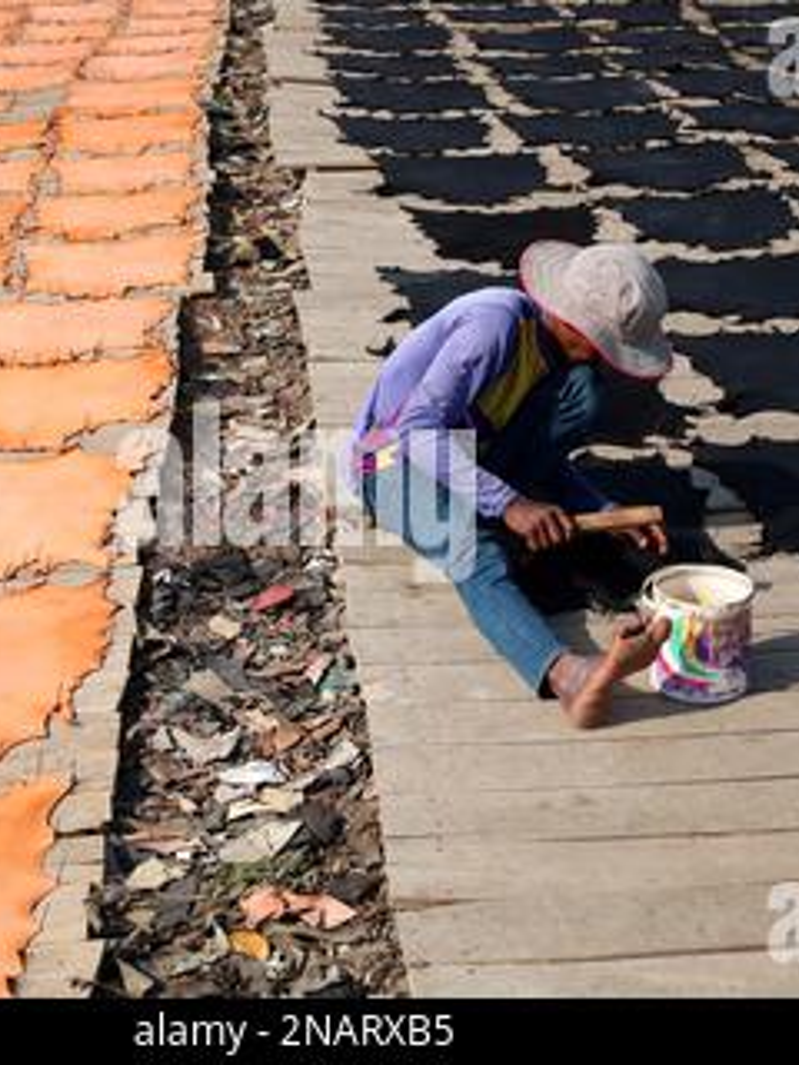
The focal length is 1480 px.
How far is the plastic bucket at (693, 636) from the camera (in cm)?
341.0
